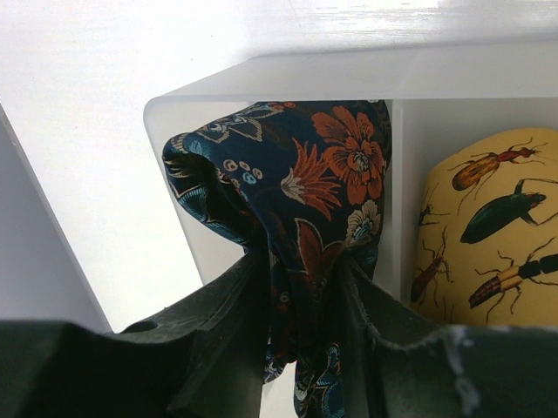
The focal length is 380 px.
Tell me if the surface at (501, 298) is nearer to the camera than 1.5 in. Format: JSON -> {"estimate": false}
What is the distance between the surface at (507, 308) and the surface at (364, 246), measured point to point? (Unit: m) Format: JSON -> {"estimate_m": 0.047}
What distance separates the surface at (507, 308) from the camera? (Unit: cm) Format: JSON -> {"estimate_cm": 7.7}
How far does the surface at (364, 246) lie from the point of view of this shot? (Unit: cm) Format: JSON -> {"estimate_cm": 11.8}
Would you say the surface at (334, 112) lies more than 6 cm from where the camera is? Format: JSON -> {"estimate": true}
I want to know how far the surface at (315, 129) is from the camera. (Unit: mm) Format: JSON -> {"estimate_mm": 106}
